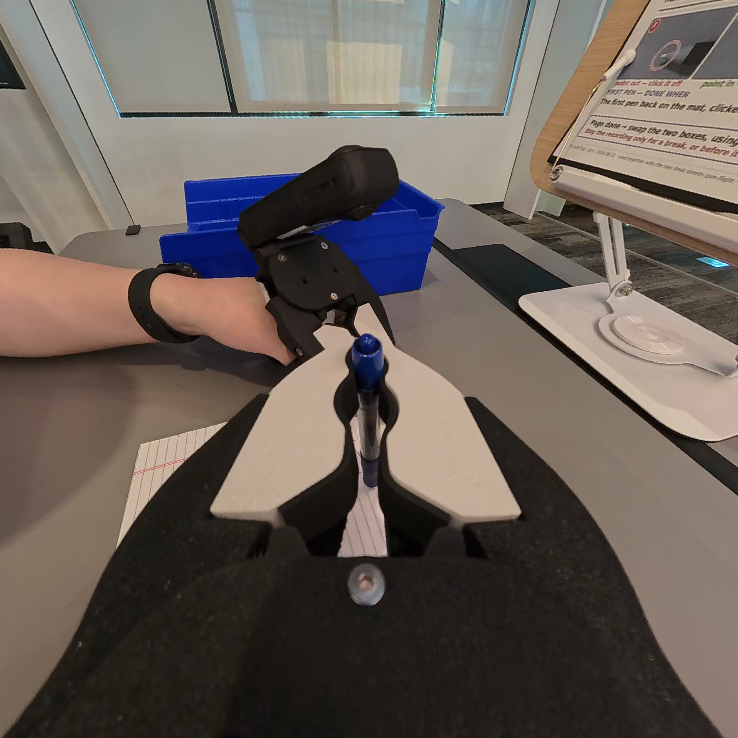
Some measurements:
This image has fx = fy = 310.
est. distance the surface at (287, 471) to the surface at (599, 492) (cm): 22.8
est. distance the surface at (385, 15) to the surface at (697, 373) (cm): 306.1
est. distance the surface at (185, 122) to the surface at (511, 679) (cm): 294.7
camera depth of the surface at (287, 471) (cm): 7.1
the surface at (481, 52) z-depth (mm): 2435
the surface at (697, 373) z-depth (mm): 287
